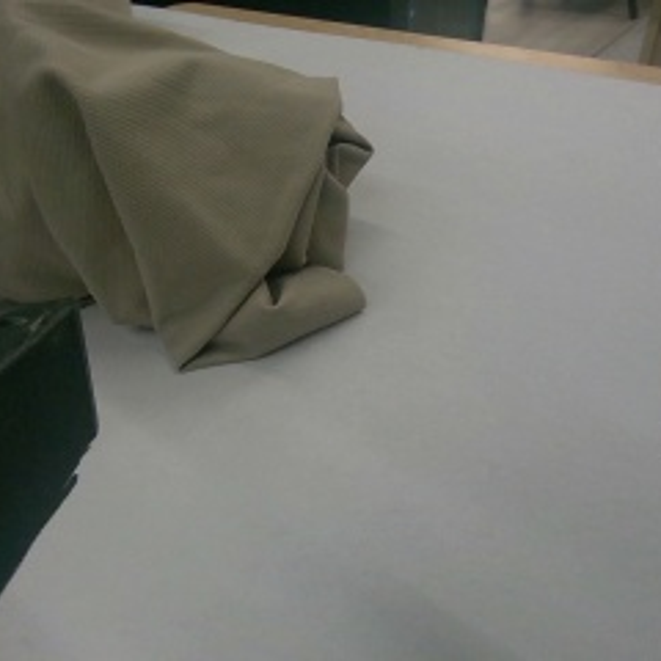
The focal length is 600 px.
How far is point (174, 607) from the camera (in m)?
0.145
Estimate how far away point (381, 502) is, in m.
0.164
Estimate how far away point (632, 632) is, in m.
0.133
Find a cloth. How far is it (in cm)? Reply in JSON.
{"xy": [125, 172], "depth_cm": 17.6}
